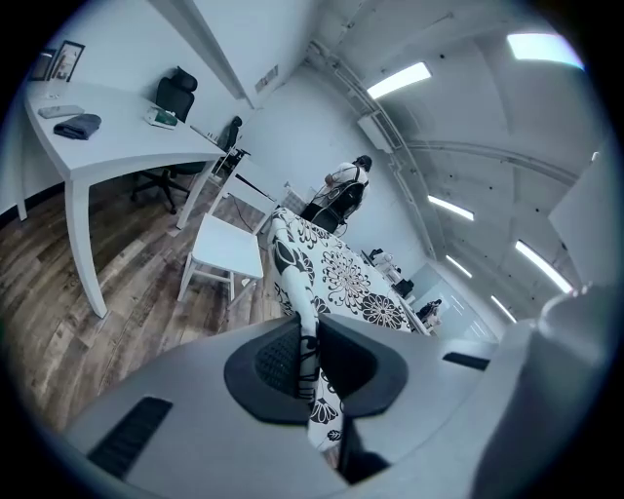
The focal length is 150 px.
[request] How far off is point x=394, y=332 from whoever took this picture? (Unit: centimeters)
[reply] It's 7.2cm away.
